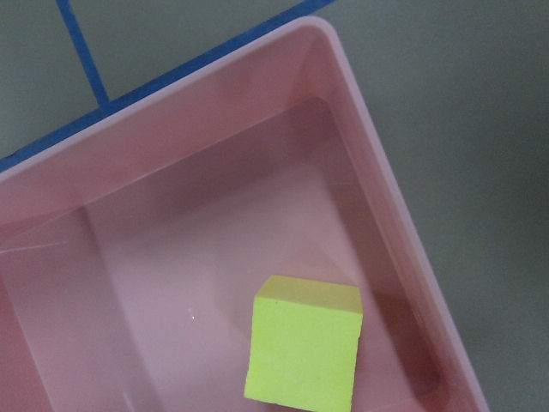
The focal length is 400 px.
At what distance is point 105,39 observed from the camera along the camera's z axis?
30.9cm

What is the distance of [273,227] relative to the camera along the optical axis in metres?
0.289

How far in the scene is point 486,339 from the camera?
10.53 inches

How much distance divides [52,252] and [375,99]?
27.9 cm

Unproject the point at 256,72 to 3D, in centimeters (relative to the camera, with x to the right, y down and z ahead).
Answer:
(-1.0, -6.9, 20.7)

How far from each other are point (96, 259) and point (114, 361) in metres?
0.083

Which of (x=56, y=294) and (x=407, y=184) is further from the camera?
(x=56, y=294)

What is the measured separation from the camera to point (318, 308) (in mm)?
223

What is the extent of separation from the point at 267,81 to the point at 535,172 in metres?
0.186

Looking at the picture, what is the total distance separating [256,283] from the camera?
0.959 feet

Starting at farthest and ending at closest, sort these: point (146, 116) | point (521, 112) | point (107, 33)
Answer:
1. point (107, 33)
2. point (521, 112)
3. point (146, 116)

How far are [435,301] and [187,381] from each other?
0.212 m

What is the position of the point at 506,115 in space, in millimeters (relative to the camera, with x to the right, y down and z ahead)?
(153, -59, 261)

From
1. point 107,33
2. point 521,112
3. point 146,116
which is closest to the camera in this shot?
point 146,116

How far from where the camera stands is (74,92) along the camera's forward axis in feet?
1.038

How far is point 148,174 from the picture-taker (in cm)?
30.4

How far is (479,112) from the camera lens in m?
0.263

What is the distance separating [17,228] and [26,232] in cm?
1.6

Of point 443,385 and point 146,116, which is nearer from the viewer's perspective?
point 146,116

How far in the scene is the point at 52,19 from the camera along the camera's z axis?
0.317 metres

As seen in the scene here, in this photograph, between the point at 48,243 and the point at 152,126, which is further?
the point at 48,243

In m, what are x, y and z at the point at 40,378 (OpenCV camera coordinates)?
(-0.197, 0.147, 0.331)

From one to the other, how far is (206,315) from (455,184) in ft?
0.665
